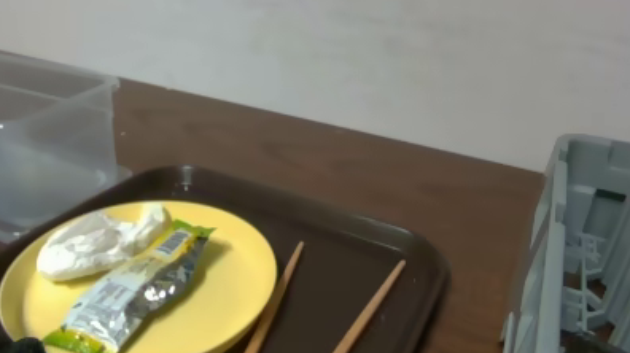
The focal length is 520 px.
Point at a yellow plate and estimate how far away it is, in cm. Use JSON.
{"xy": [198, 328], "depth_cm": 33.3}
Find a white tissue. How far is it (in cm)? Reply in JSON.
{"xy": [99, 240], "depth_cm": 37.8}
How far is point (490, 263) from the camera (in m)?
0.422
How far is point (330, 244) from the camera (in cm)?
42.8
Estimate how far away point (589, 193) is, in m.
0.416
